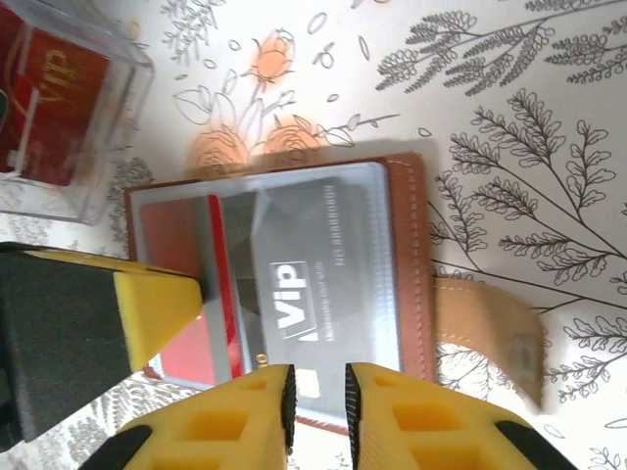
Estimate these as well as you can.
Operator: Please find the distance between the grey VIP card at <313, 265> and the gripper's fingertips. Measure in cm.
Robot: I estimate 4.8 centimeters.
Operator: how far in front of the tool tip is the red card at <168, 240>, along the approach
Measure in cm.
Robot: Approx. 8.8 centimeters.
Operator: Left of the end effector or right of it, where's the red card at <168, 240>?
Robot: Left.
